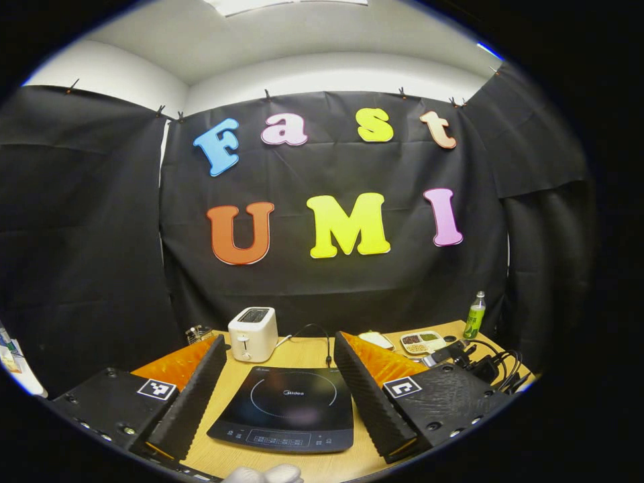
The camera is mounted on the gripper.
**What's the camera's distance to pixel x=331, y=100, in cm? A rough figure will do.**
About 91cm

**I'm wondering how far pixel x=320, y=230 is from pixel x=147, y=260. (Unit: cm) A rough figure will do.**
About 79cm

**What's the range from the camera to pixel x=353, y=147, in cm? A rough figure will do.**
About 91cm

**Please give distance of pixel x=353, y=133 from pixel x=331, y=100. (Unit: cm) A rough figure will do.**
About 27cm

